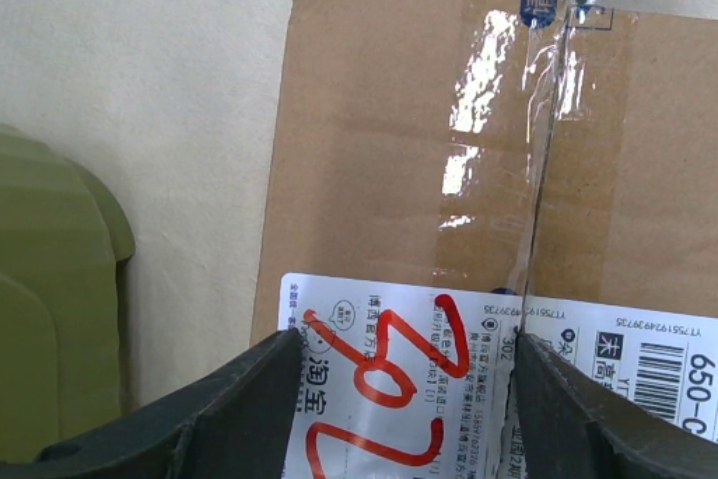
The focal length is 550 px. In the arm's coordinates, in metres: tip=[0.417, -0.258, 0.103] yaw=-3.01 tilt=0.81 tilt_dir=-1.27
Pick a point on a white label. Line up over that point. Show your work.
White label: pixel (393, 455)
Where the gripper would land: (405, 343)
Gap right in the image ≈ -0.003 m
Gap up in the image ≈ -0.031 m
Image right, in the arm's axes = (cos(yaw), sin(yaw)) = (cos(-3.01), sin(-3.01)) = (-0.991, -0.131)
Image up, in the arm's axes = (-sin(yaw), cos(yaw)) = (0.131, -0.991)
Move = gap right × image right + gap up × image up = -0.003 × (-0.991, -0.131) + (-0.031) × (0.131, -0.991) = (-0.001, 0.031) m
Target = tip + move = (0.417, -0.258) + (-0.001, 0.031) = (0.416, -0.227) m
Distance to move = √((-0.001)² + 0.031²) = 0.031 m
Lined up before moving (within 0.02 m)? 0.031 ≥ 0.02, so no
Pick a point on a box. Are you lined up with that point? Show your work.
Box: pixel (696, 140)
Where the gripper would land: (405, 343)
Gap right in the image ≈ 0.074 m
Gap up in the image ≈ 0.053 m
Image right, in the arm's axes = (cos(yaw), sin(yaw)) = (cos(-3.01), sin(-3.01)) = (-0.991, -0.131)
Image up, in the arm's axes = (-sin(yaw), cos(yaw)) = (0.131, -0.991)
Move = gap right × image right + gap up × image up = 0.074 × (-0.991, -0.131) + 0.053 × (0.131, -0.991) = (-0.066, -0.062) m
Target = tip + move = (0.417, -0.258) + (-0.066, -0.062) = (0.351, -0.320) m
Distance to move = √((-0.066)² + (-0.062)²) = 0.091 m
Lined up (within 0.02 m)? 0.091 ≥ 0.02, so no
